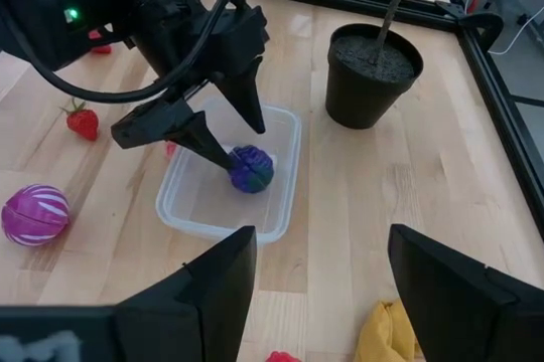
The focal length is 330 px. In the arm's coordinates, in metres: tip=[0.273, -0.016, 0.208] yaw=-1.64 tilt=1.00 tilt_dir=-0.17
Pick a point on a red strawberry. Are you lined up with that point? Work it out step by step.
Red strawberry: at (82, 117)
Spot straight below the gripper: (263, 349)
Error right in the image ≈ -0.216 m
Error up in the image ≈ 0.220 m
Image right, in the arm's axes = (cos(yaw), sin(yaw)) = (cos(-1.64), sin(-1.64)) = (-0.069, -0.998)
Image up, in the arm's axes = (-sin(yaw), cos(yaw)) = (0.998, -0.069)
Move = error right × image right + error up × image up = -0.216 × (-0.069, -0.998) + 0.220 × (0.998, -0.069) = (0.234, 0.200) m
Goal = tip + move = (0.273, -0.016) + (0.234, 0.200) = (0.507, 0.184) m
Distance to move = √(0.234² + 0.200²) = 0.308 m
Lined up (within 0.02 m)? 0.308 ≥ 0.02, so no
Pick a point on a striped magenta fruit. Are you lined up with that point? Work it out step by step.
Striped magenta fruit: at (34, 215)
Spot straight below the gripper: (263, 349)
Error right in the image ≈ -0.204 m
Error up in the image ≈ 0.088 m
Image right, in the arm's axes = (cos(yaw), sin(yaw)) = (cos(-1.64), sin(-1.64)) = (-0.069, -0.998)
Image up, in the arm's axes = (-sin(yaw), cos(yaw)) = (0.998, -0.069)
Move = error right × image right + error up × image up = -0.204 × (-0.069, -0.998) + 0.088 × (0.998, -0.069) = (0.102, 0.198) m
Goal = tip + move = (0.273, -0.016) + (0.102, 0.198) = (0.375, 0.182) m
Distance to move = √(0.102² + 0.198²) = 0.223 m
Lined up (within 0.02 m)? 0.223 ≥ 0.02, so no
